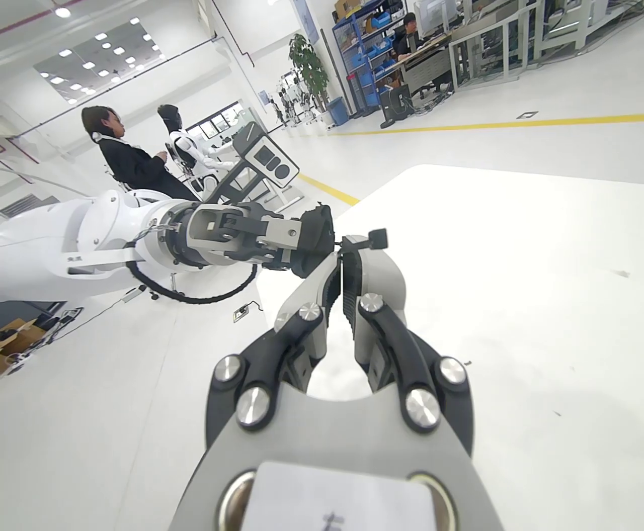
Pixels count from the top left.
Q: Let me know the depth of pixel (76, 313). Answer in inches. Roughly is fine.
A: 124
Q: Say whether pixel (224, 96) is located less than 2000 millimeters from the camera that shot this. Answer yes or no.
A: no
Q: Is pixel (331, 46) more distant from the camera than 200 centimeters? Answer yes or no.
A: yes
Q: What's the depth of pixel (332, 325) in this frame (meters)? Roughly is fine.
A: 0.37
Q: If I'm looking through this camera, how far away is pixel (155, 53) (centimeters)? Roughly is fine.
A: 480
